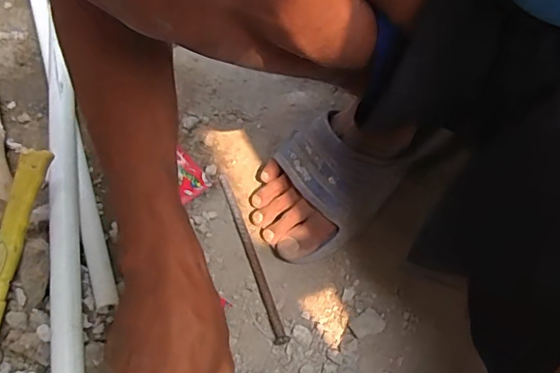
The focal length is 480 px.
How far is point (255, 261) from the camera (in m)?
0.485
